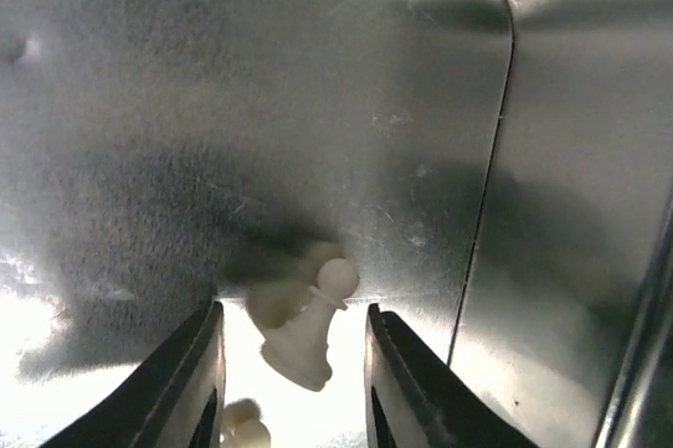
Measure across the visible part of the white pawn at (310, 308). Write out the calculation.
Actual size ≈ 2.6 cm
Opposite edges: (290, 379), (323, 264)
Size in the image = √((323 − 290)² + (379 − 264)²) = 120 px
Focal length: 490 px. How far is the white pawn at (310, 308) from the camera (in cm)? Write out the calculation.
Distance = focal length × actual size ÷ size in the image = 490 × 2.6 ÷ 120 = 10.6 cm
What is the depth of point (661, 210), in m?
0.07
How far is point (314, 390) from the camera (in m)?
0.11
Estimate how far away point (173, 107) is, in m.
0.09
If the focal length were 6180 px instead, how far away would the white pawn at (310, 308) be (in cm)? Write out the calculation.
Distance = focal length × actual size ÷ size in the image = 6180 × 2.6 ÷ 120 = 133.9 cm
